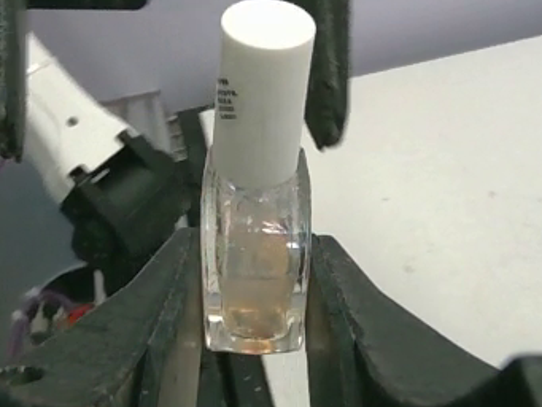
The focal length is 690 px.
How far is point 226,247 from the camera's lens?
123 millimetres

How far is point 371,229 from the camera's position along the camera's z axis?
2.065 ft

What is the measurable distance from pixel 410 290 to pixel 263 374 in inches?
5.56

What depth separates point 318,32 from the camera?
163mm

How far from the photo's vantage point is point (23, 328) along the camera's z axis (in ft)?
1.93

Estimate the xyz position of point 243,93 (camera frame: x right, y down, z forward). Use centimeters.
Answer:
(-0.4, -1.8, 11.0)

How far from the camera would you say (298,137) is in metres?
0.12

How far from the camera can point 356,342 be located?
87mm

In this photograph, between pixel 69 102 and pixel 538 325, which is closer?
pixel 69 102

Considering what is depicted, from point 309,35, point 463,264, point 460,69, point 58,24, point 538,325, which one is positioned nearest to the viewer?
point 309,35

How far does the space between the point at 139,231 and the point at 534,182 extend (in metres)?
0.38

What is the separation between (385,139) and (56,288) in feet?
1.16

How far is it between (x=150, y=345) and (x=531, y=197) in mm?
605

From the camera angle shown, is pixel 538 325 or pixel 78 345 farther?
pixel 538 325

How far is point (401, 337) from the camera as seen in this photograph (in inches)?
3.50

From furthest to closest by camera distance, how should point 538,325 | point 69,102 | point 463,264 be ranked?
1. point 463,264
2. point 538,325
3. point 69,102

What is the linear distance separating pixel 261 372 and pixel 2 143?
1.392 feet

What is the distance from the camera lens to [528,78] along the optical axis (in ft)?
2.50

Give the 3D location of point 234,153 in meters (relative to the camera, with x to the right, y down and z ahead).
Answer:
(-0.006, -0.009, 0.118)

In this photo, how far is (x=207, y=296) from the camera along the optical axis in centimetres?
12.7

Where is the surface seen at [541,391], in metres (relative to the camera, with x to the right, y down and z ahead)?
(0.013, 0.009, 0.034)

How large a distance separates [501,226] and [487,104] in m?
0.18

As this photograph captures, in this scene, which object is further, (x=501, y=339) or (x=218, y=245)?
(x=501, y=339)
